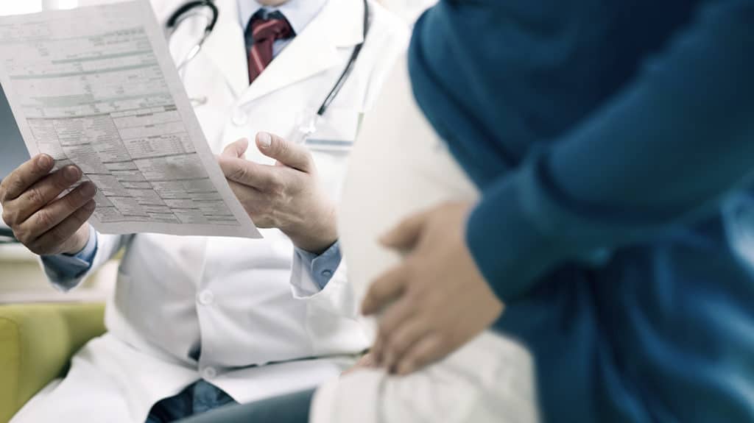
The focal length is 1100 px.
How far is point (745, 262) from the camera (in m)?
0.71
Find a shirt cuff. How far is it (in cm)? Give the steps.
Location: (71, 263)
Endpoints: (50, 279), (96, 245)
Size in pixels = sqrt((96 - 50)^2 + (279 - 245)^2) = 57 px
Real size ≈ 6.5 cm
Depth = focal length * real size / size in pixels = 1100 * 6.5 / 57 = 125.4 cm
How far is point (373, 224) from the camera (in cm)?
75.8
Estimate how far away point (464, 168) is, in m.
0.73
